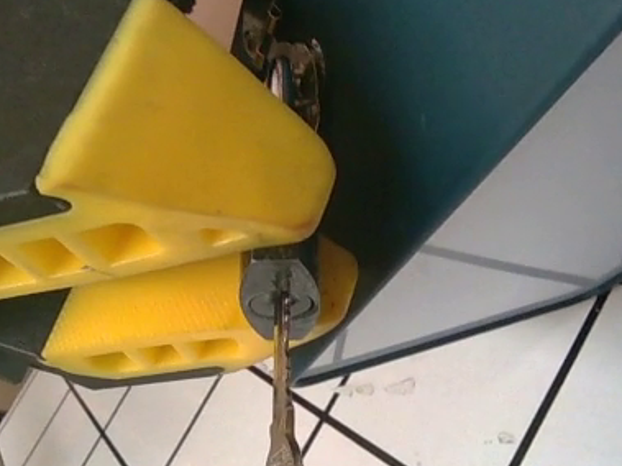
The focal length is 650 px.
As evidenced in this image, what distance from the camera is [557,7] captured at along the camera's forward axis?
0.255ft

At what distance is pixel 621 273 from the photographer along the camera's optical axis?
9.25 inches

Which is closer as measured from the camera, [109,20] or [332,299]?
[109,20]

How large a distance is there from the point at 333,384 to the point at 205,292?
20.6 centimetres

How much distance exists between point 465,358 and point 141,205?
0.21 meters

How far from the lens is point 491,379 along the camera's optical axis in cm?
25.5

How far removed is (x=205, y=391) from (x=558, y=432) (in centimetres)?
22.4

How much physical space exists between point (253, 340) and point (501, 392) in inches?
6.14

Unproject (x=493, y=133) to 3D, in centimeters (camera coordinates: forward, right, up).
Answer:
(8.9, 2.4, 1.3)

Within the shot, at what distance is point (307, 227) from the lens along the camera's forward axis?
0.303 feet

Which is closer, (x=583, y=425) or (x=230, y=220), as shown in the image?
(x=230, y=220)

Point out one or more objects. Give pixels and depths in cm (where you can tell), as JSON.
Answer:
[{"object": "padlock", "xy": [278, 296], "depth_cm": 10.4}, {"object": "key", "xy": [281, 430]}]

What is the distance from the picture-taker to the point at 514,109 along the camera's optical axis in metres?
0.09

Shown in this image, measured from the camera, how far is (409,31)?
10.1 cm

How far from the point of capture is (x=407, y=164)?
0.352ft

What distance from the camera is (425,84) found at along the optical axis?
0.10m

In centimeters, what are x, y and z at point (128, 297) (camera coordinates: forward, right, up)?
(12.4, -3.6, -1.3)

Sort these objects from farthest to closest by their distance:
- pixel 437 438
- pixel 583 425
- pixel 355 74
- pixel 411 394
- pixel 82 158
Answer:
pixel 411 394, pixel 437 438, pixel 583 425, pixel 355 74, pixel 82 158
